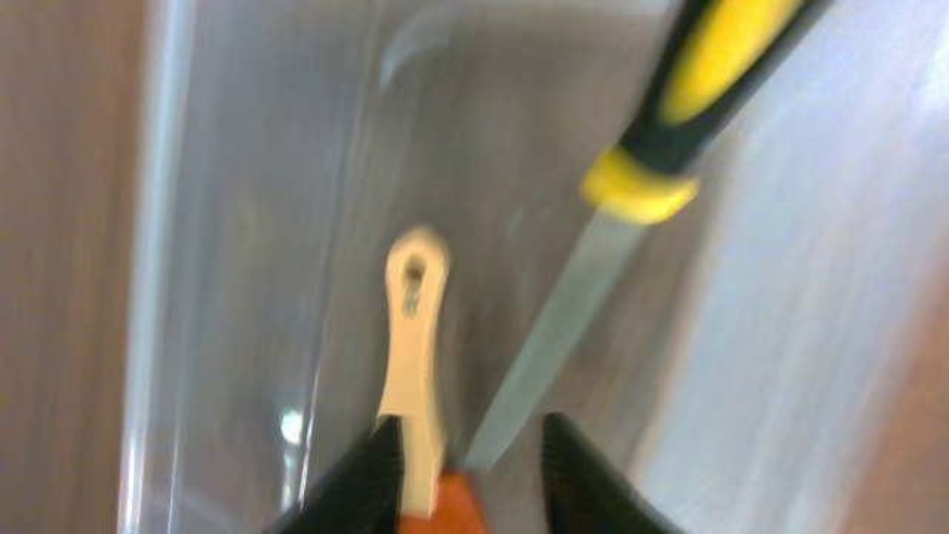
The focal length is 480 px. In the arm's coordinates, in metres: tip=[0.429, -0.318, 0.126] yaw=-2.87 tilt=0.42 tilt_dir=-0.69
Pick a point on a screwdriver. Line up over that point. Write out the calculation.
Screwdriver: pixel (733, 36)
Going straight down, the gripper lands at: (543, 312)
Offset right in the picture ≈ 0.049 m
Offset up in the picture ≈ 0.082 m
Picture right, in the arm's axes = (cos(yaw), sin(yaw)) = (cos(-2.87), sin(-2.87)) = (-0.963, -0.268)
Picture up, in the arm's axes = (-sin(yaw), cos(yaw)) = (0.268, -0.963)
Move = offset right × picture right + offset up × picture up = 0.049 × (-0.963, -0.268) + 0.082 × (0.268, -0.963) = (-0.025, -0.092) m
Goal = tip + move = (0.429, -0.318) + (-0.025, -0.092) = (0.404, -0.410) m
Distance to move = √((-0.025)² + (-0.092)²) = 0.095 m
Lined up before the move (within 0.02 m)? 0.095 ≥ 0.02, so no
